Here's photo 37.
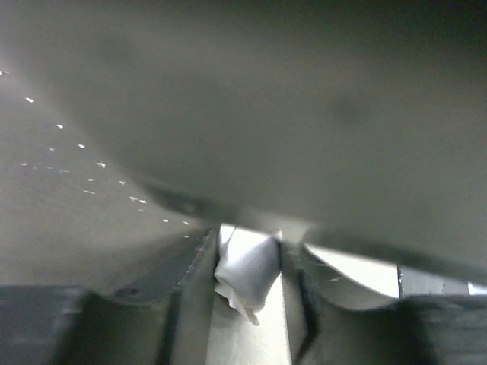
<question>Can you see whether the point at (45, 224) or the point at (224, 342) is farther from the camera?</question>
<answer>It would be the point at (224, 342).</answer>
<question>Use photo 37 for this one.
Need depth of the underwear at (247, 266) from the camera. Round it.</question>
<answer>Approximately 13 cm.</answer>
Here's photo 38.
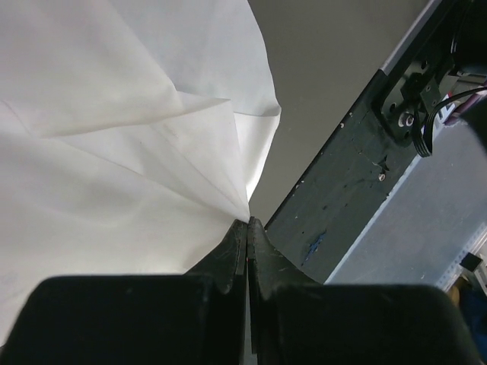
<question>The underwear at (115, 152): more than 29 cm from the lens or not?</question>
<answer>No.</answer>
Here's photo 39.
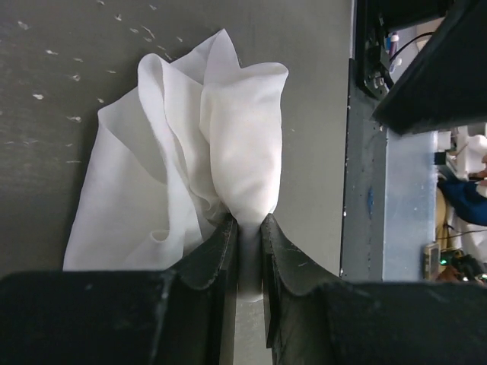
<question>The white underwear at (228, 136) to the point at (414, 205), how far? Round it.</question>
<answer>Close to 49 cm.</answer>
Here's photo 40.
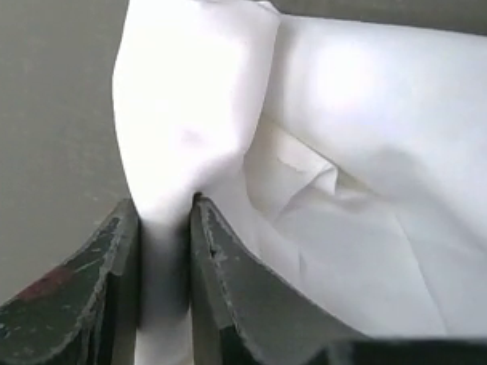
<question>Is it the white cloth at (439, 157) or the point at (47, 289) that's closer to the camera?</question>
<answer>The point at (47, 289) is closer.</answer>
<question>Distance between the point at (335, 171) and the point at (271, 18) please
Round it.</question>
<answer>Estimated: 4 cm.</answer>
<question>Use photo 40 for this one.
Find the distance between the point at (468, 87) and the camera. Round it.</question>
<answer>The camera is 13 cm from the point at (468, 87).</answer>
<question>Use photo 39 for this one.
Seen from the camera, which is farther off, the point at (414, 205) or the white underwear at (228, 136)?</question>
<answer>The point at (414, 205) lies farther out.</answer>
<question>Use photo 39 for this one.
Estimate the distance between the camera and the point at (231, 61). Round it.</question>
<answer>I'd estimate 15 cm.</answer>
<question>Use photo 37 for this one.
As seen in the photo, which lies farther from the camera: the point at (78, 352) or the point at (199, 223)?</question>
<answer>I think the point at (199, 223).</answer>
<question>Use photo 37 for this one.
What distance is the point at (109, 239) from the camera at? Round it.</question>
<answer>Its depth is about 12 cm.</answer>
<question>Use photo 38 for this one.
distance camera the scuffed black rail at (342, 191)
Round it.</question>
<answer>That's 25 cm.</answer>
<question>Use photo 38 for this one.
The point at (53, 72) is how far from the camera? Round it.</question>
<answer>11 cm, roughly.</answer>
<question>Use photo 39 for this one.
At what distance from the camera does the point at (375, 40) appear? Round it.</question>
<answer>The depth is 32 cm.</answer>
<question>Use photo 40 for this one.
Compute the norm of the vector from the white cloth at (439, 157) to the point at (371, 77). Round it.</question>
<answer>Straight line: 2 cm.</answer>
